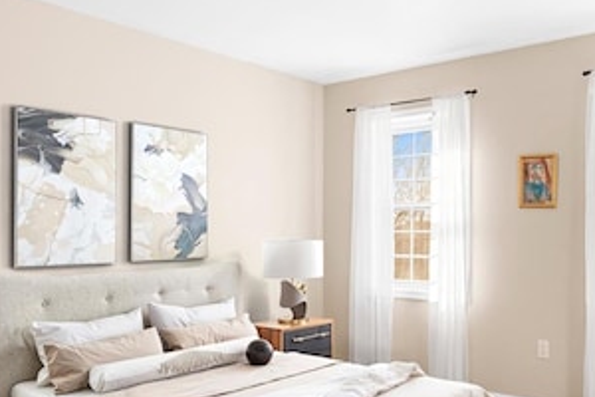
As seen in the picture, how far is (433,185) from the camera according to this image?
16.9 ft

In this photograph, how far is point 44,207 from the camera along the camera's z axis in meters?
4.06

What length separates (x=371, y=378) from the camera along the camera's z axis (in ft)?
11.0

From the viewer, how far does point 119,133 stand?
4.48m

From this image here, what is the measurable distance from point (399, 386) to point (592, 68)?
258cm

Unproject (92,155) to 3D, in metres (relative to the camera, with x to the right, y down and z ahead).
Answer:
(-1.28, -0.26, 4.29)

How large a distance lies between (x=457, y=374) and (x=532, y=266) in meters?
1.01

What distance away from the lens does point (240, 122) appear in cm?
530

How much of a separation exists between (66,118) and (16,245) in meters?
0.82

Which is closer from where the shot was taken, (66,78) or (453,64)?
(66,78)

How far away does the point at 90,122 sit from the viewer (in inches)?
169

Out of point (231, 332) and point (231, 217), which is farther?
point (231, 217)

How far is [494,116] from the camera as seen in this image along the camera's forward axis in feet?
15.8

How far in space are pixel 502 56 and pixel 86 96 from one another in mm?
2939

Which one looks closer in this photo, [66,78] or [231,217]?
[66,78]

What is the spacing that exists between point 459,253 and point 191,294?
201cm

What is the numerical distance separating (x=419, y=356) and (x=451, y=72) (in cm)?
230

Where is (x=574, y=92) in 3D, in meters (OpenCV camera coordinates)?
(1.93, -0.74, 4.42)

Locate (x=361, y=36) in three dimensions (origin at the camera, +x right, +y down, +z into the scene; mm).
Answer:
(467, -1137, 4634)

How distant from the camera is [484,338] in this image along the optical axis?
480 cm

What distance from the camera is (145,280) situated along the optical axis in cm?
437
